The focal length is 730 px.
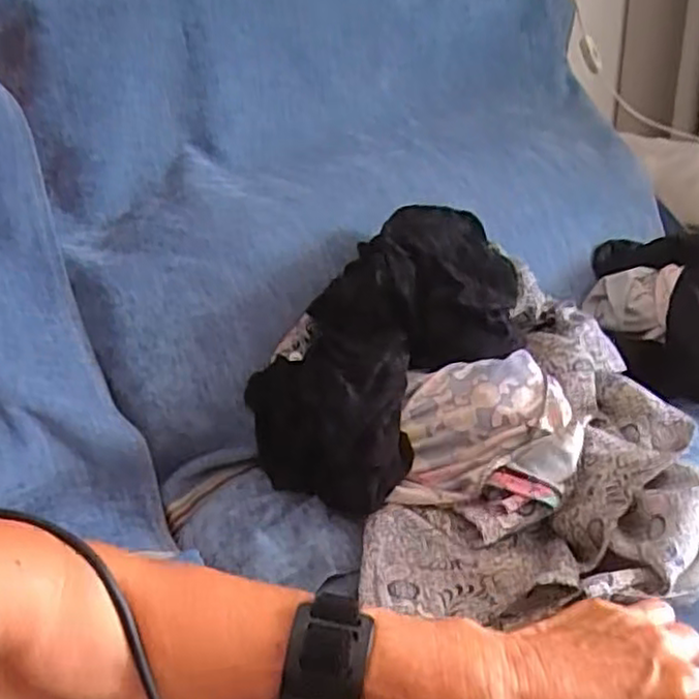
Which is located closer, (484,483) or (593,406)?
(484,483)

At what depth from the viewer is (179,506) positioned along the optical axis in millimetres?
620

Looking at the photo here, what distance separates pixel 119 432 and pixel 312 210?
296 mm

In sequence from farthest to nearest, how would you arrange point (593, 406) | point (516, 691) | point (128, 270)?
point (128, 270) > point (593, 406) > point (516, 691)

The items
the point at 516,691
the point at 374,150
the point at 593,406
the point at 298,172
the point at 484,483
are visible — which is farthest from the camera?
the point at 374,150

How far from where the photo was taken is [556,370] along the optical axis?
0.610 meters

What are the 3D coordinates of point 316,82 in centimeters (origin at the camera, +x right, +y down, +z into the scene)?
(-3.9, -31.8, 87.2)

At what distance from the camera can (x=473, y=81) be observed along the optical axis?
1.013m

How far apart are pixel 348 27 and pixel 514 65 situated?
0.282 meters

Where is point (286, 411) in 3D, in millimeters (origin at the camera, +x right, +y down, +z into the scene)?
(-51, 50, 597)

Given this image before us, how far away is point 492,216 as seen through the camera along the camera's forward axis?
845mm

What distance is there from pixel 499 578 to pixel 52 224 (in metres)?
0.497

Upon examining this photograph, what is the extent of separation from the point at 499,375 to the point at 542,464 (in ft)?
0.272

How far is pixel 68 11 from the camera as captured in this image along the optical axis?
28.76 inches

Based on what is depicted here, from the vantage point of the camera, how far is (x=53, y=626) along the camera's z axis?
30.4 cm

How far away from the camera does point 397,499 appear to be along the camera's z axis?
1.799ft

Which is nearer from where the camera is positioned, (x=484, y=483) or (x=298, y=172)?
(x=484, y=483)

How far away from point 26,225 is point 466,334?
397 millimetres

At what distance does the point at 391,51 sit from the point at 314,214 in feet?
1.047

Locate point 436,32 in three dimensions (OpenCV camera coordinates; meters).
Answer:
(0.115, -0.418, 0.967)

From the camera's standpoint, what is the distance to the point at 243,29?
2.644ft

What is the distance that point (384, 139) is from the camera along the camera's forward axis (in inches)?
34.68

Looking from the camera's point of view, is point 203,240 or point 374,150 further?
point 374,150
